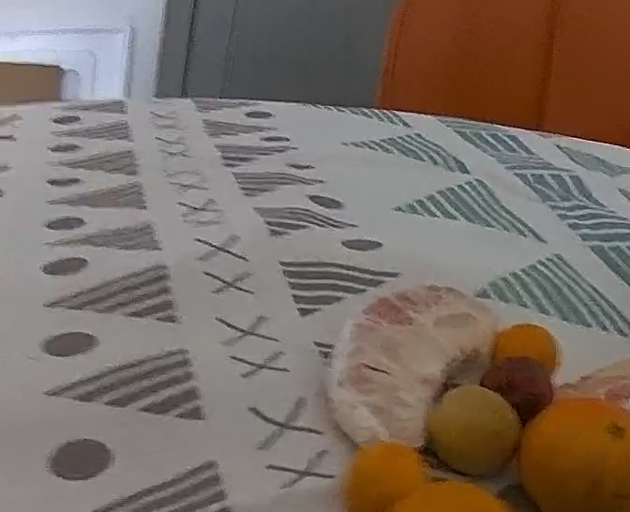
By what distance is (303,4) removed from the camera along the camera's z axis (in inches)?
63.55

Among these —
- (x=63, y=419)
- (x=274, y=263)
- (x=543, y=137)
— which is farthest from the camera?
(x=543, y=137)

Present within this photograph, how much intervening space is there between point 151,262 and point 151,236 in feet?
0.07

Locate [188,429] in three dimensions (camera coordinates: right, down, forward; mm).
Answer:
(-39, 50, 202)

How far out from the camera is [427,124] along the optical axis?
19.68 inches

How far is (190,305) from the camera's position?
25.4cm

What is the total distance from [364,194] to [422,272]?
82 mm

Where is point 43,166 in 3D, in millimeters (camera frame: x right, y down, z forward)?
(-146, -52, 352)

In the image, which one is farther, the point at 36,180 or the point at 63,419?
the point at 36,180

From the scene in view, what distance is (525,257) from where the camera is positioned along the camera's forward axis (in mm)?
327

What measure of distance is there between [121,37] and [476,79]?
1064 mm

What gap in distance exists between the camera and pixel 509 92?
779mm

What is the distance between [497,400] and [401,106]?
524mm

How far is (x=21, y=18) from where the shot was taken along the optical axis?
146.6 centimetres

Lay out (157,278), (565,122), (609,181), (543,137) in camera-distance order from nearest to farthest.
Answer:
(157,278) < (609,181) < (543,137) < (565,122)

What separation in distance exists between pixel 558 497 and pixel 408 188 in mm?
231

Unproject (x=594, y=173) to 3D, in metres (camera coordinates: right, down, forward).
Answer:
(0.197, -0.065, 0.472)

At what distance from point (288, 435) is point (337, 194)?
175 millimetres

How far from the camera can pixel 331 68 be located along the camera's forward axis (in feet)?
5.62

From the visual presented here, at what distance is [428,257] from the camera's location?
0.31 metres

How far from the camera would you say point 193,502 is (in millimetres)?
179

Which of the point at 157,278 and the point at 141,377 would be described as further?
the point at 157,278

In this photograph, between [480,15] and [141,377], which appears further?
[480,15]
